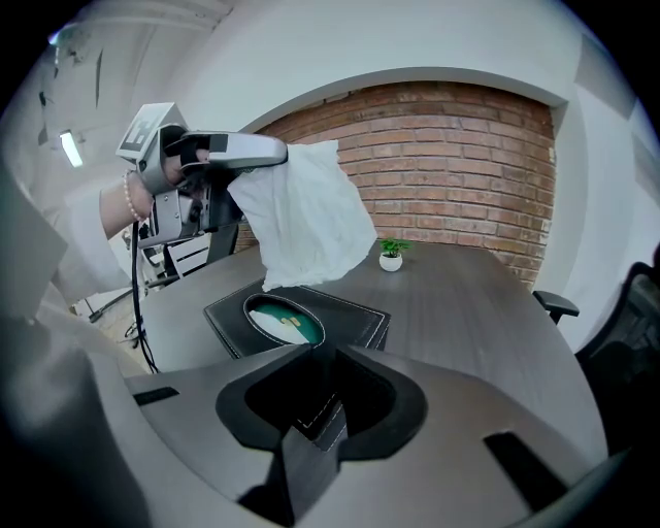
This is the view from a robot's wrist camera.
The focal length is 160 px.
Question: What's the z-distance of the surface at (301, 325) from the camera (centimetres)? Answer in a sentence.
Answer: The camera sees the surface at (301, 325) at a depth of 14.9 cm.

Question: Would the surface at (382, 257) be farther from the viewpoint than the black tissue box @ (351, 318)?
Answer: Yes.

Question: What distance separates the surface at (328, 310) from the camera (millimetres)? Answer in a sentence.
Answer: The distance between the lens and the surface at (328, 310) is 164 mm.

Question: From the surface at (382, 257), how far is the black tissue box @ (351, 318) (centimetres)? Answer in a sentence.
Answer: The actual distance between the surface at (382, 257) and the black tissue box @ (351, 318) is close to 31.0 cm.

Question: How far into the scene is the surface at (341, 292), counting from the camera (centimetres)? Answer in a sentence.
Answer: The surface at (341, 292) lies at roughly 36.9 cm from the camera.

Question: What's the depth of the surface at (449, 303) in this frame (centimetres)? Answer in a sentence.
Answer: Measured from the camera, the surface at (449, 303) is 27.7 cm away.

